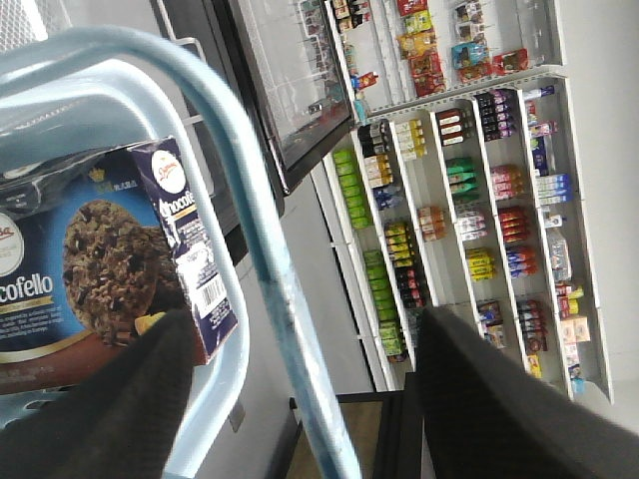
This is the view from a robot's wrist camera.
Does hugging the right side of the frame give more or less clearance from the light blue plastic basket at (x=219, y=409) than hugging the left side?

more

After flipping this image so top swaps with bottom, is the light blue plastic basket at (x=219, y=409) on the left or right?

left

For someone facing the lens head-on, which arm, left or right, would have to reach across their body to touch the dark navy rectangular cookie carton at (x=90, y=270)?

left

